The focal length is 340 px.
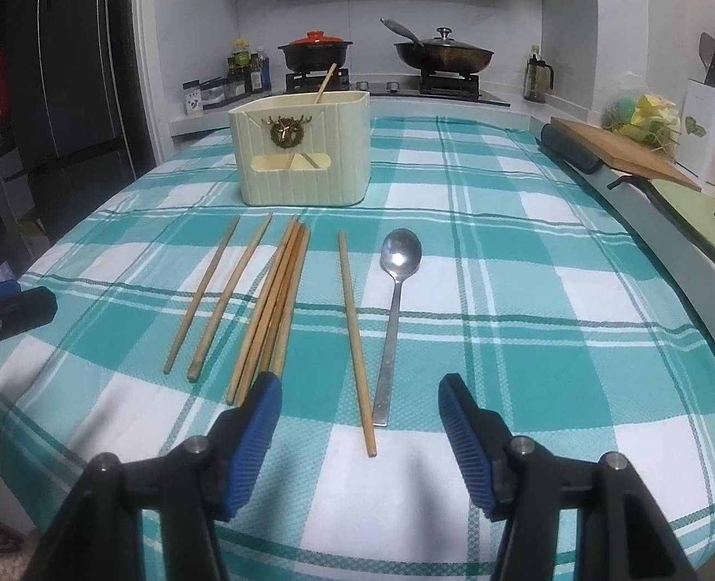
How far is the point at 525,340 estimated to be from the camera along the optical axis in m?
0.219

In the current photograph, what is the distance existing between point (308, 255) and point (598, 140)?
53.3cm

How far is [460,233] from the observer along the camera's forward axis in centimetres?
33.6

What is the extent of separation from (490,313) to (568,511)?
156mm

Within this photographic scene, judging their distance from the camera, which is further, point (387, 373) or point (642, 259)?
point (642, 259)

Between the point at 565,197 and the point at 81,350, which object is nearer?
the point at 81,350

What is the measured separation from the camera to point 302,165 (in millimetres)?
363

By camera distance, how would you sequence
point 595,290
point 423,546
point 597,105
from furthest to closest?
1. point 597,105
2. point 595,290
3. point 423,546

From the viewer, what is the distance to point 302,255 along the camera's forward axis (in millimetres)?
305

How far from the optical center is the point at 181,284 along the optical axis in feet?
0.935

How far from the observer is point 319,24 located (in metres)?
1.043

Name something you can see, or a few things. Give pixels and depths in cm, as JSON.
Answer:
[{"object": "cream utensil holder", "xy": [303, 152], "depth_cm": 35.2}, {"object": "teal checked tablecloth", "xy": [556, 292], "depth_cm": 25.6}, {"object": "red-lidded pot", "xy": [314, 48], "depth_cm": 84.8}, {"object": "cutting board", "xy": [622, 149], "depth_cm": 40.6}, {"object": "metal spoon", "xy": [397, 303], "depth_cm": 25.3}, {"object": "wok", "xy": [444, 50], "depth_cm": 76.1}]

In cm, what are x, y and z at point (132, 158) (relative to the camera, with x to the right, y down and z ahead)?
(-71.3, -41.5, 83.6)

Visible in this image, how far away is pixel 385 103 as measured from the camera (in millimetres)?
737

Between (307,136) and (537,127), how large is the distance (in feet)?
1.998

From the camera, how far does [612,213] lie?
1.243ft

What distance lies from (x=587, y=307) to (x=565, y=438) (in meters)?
0.135

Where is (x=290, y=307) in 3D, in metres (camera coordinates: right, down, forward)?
(-0.050, 0.013, 0.249)
